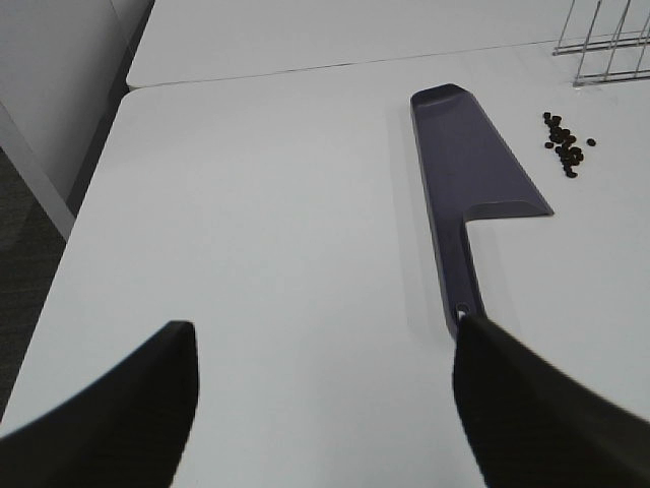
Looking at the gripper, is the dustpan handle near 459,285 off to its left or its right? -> Right.
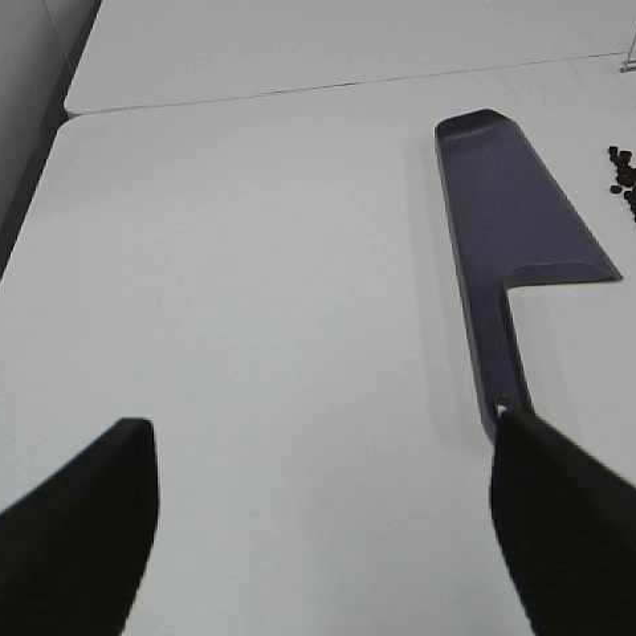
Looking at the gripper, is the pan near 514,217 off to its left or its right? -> Right.
